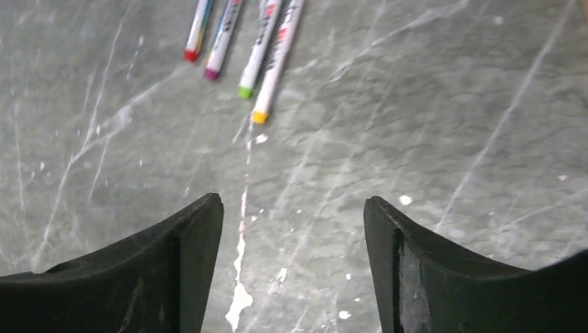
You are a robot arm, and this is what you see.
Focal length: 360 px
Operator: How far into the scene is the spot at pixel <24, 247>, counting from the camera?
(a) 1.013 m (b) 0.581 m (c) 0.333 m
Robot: c
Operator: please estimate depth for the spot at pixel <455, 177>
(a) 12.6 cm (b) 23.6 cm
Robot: b
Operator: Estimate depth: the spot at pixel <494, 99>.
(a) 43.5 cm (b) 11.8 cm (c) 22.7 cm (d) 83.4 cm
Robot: c
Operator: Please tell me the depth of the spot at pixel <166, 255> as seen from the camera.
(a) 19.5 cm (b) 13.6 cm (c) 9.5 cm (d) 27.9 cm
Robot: c
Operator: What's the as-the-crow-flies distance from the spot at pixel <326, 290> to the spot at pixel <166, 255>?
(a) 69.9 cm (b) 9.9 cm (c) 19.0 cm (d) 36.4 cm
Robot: c
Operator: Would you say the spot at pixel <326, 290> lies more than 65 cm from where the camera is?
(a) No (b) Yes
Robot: a
